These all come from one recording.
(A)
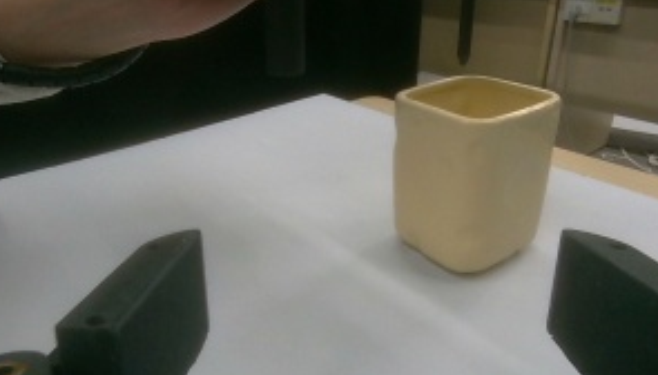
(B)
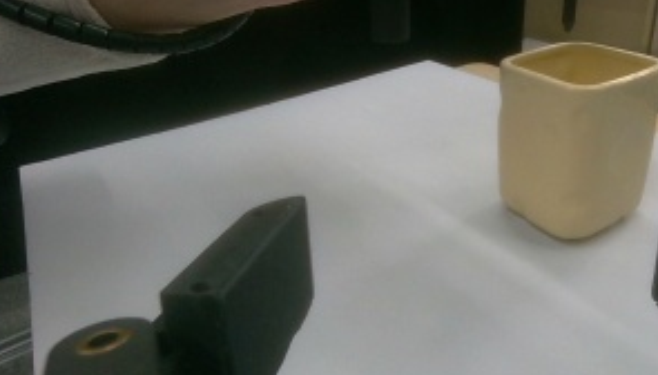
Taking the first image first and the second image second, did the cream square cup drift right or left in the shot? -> right
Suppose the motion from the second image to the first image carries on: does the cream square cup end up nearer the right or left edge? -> left
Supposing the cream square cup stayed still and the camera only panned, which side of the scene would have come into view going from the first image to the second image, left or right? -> left
